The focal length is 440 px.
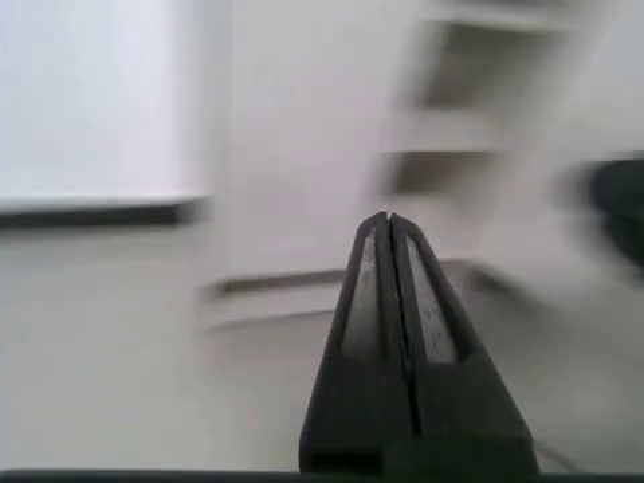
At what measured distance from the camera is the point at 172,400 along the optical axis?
56.5cm

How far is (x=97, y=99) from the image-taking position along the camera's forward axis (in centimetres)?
53.1

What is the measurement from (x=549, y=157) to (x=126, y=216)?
23.10 inches

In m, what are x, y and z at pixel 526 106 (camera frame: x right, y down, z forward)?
(0.237, -0.157, 0.492)

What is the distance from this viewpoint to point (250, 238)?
497 millimetres

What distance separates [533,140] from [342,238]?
262 millimetres

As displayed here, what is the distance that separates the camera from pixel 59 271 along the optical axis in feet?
2.100

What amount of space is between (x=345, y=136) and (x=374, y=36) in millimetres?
98

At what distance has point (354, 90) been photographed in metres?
0.398

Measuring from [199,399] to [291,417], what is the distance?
0.401ft

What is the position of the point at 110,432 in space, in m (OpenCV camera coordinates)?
(-0.251, 0.228, 0.530)

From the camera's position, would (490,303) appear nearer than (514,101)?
No

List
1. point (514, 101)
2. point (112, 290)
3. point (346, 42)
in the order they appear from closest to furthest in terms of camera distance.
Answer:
point (346, 42) < point (514, 101) < point (112, 290)

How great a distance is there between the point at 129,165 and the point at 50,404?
31.2cm

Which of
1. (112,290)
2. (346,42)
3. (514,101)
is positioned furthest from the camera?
(112,290)

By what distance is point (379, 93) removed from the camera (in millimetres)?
408

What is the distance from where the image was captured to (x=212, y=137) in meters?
0.384

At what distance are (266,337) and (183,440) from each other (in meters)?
0.171

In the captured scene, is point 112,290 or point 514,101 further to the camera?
point 112,290

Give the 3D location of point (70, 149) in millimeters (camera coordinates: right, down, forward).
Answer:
(-312, -114, 563)

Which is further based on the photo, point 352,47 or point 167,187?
point 167,187

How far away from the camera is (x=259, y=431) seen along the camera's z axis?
1.839ft

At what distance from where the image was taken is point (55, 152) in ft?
1.837
